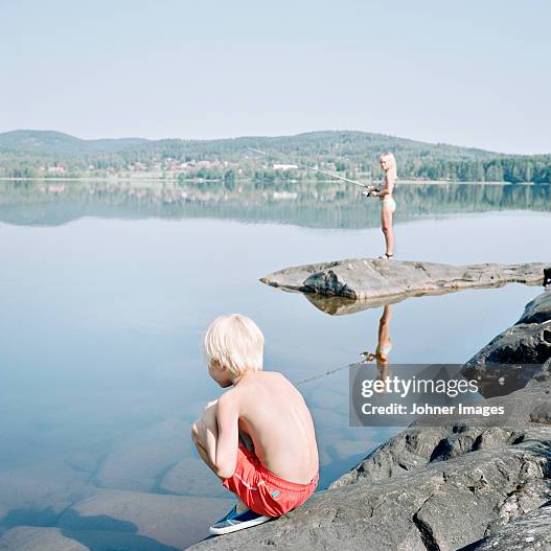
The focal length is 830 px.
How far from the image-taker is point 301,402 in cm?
405

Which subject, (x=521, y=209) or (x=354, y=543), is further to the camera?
(x=521, y=209)

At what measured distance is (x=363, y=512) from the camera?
3.70m

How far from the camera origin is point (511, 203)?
170 ft

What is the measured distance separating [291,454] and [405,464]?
150cm

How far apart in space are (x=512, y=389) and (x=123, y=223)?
2515cm

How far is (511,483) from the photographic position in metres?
3.86

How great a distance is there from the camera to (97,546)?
4.96 metres

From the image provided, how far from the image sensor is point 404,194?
66670mm

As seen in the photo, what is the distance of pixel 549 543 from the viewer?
2.84 metres

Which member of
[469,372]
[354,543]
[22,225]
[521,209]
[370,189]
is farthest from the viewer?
[521,209]

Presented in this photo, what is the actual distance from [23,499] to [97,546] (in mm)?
994

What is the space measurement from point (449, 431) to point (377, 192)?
37.3 ft

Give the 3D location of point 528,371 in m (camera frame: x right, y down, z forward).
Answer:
(2.33, 0.89, 7.56)

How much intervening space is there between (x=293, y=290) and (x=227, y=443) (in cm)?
1108

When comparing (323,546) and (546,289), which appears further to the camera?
(546,289)

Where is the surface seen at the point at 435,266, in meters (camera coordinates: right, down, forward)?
(2.99, -0.18, 15.41)

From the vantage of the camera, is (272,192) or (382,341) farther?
(272,192)

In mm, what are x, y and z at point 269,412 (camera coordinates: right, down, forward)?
(-29, 640, 3851)

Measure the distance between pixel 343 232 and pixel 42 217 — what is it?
1253cm

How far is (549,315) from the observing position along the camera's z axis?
9085 millimetres

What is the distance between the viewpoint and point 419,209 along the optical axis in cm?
4283

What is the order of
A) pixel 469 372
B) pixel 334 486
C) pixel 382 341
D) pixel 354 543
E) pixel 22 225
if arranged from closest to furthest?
pixel 354 543 → pixel 334 486 → pixel 469 372 → pixel 382 341 → pixel 22 225
